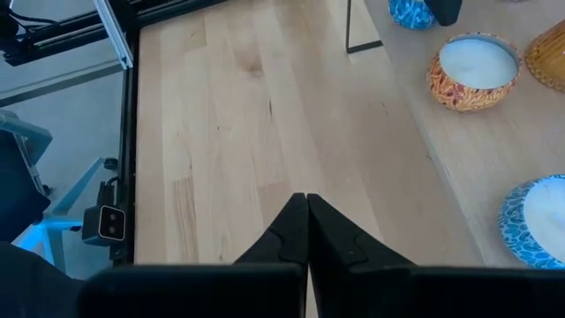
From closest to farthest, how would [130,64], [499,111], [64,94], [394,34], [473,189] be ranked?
[473,189], [499,111], [394,34], [130,64], [64,94]

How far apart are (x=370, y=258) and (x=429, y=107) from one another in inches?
8.94

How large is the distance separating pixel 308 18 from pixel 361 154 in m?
0.28

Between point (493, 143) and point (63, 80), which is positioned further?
point (63, 80)

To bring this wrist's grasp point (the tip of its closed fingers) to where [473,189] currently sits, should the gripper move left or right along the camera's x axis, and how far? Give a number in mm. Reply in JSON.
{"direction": "right", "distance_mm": 135}

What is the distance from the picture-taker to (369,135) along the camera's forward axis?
406 mm

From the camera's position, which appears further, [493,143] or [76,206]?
[76,206]

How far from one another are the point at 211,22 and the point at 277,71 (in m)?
0.20

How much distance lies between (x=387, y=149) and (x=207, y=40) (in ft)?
1.27

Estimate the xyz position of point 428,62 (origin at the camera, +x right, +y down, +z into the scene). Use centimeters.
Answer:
(13.9, -9.0, 26.9)

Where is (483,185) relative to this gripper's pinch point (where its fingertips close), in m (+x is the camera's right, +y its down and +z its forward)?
(0.142, 0.002, 0.106)

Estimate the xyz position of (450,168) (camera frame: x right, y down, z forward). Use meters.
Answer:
(0.133, 0.008, 0.224)

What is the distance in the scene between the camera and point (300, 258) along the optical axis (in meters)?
0.06

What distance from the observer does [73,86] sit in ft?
5.82

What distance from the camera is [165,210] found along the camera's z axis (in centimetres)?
41.6

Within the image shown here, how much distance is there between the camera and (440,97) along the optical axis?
234 mm

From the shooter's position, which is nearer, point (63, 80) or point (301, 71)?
point (301, 71)

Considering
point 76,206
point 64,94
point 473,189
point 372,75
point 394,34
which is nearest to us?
point 473,189

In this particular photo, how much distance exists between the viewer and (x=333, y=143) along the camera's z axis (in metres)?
0.41

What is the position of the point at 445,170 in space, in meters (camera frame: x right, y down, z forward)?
(0.129, 0.010, 0.225)

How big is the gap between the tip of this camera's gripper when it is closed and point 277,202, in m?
0.28

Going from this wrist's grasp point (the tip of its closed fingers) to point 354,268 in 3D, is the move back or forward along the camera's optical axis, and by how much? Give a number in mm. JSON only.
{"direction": "back", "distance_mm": 50}

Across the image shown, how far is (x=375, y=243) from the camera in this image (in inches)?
2.72

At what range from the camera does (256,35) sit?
1.725ft

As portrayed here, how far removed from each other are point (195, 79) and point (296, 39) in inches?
7.56

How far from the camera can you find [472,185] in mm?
216

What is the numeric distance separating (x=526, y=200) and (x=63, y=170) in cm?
187.3
